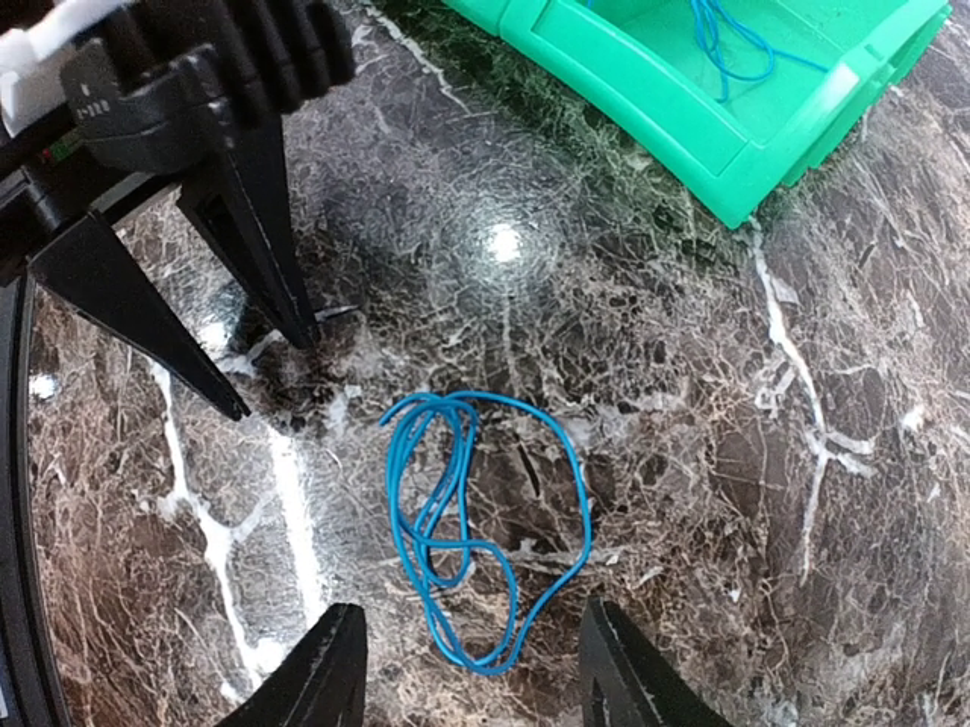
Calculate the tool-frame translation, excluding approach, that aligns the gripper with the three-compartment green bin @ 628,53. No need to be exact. right 5 centimetres, up 12 centimetres
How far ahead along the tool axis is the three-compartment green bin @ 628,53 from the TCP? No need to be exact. 12 centimetres
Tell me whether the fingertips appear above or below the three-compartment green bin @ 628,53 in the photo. below
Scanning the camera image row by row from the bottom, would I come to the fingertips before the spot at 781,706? no
